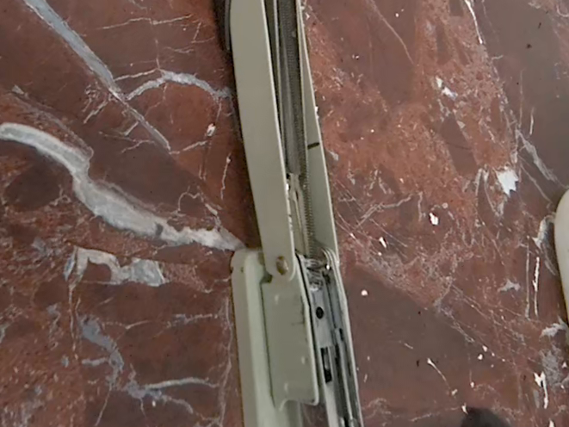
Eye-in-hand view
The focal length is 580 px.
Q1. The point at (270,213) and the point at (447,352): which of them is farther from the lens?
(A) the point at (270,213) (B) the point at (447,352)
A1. (B) the point at (447,352)

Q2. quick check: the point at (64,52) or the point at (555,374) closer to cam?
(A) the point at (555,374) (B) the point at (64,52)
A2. (B) the point at (64,52)

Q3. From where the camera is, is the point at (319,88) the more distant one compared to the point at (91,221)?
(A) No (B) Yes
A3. (B) Yes

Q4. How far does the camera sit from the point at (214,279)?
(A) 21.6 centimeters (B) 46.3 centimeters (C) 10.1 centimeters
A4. (A) 21.6 centimeters

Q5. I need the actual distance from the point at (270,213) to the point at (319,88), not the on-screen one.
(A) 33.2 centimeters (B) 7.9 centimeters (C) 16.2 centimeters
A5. (B) 7.9 centimeters

